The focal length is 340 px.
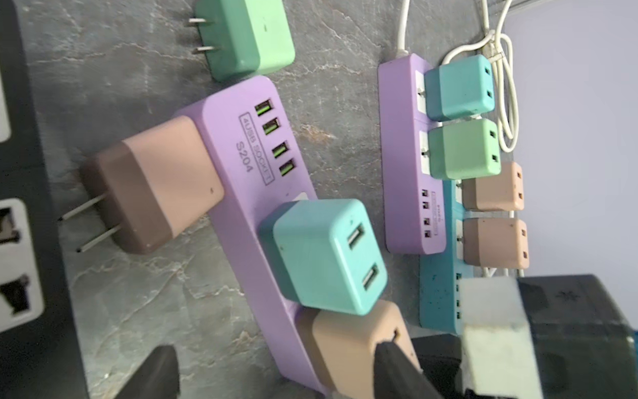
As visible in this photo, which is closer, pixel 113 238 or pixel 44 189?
pixel 44 189

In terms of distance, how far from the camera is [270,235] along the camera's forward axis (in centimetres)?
15.3

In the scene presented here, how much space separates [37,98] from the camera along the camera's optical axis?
0.117 m

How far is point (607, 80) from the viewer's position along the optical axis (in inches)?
25.94

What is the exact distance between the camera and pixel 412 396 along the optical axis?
80 millimetres

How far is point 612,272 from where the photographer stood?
0.633m

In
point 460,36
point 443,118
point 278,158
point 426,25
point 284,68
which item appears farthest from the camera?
point 460,36

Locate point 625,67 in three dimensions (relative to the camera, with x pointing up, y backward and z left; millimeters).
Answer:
(212, -645, -508)

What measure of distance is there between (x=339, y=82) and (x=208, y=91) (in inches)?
4.86

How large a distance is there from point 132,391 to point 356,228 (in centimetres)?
9.6

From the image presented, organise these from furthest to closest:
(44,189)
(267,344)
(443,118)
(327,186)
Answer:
(443,118), (327,186), (267,344), (44,189)

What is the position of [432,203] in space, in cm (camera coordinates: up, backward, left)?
(-0.2, -30.9, -9.3)

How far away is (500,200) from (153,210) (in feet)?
1.022

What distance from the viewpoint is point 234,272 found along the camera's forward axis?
0.185 meters

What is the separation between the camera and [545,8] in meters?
0.722

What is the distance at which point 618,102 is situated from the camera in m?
0.647

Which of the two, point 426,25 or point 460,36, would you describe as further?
point 460,36

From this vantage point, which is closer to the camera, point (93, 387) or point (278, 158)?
point (93, 387)

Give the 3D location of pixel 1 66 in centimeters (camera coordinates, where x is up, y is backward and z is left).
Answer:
(3.7, -8.7, 9.5)

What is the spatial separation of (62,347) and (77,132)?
77 millimetres

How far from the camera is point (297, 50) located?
0.769 ft

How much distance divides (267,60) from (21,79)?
112mm

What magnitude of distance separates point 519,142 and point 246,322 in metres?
0.702
